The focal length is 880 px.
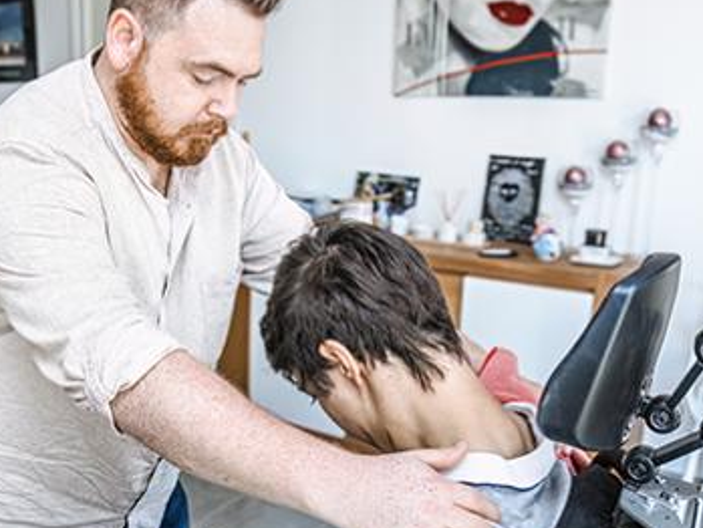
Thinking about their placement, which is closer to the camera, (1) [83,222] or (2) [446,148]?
(1) [83,222]

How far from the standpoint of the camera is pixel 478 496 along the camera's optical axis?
882mm

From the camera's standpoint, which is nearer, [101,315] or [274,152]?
[101,315]

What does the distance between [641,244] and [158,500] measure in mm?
2441

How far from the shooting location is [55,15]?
15.8 ft

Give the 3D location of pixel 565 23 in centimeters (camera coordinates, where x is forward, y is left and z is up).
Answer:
(338, -77, 87)

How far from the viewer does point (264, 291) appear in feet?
5.06

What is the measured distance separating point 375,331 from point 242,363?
9.72 ft

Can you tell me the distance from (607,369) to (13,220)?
26.5 inches

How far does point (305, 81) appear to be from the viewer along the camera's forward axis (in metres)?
3.95

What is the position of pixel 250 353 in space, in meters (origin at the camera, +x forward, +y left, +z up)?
(3.80, 0.44, -0.39)

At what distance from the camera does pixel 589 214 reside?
3.46m

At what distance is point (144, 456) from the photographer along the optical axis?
1.31 m

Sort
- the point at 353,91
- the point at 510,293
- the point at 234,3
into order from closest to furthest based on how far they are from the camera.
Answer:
the point at 234,3 < the point at 510,293 < the point at 353,91

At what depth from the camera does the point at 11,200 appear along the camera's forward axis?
40.3 inches

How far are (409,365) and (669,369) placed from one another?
2.65 m

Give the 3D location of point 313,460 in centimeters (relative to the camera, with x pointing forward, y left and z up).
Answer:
(86, 4, -19)

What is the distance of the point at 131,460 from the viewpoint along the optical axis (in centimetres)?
129

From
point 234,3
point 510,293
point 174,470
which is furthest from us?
point 510,293

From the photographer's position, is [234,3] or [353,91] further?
[353,91]

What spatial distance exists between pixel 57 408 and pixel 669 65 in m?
2.70

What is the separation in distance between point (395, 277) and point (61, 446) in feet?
1.94

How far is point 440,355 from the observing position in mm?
1004
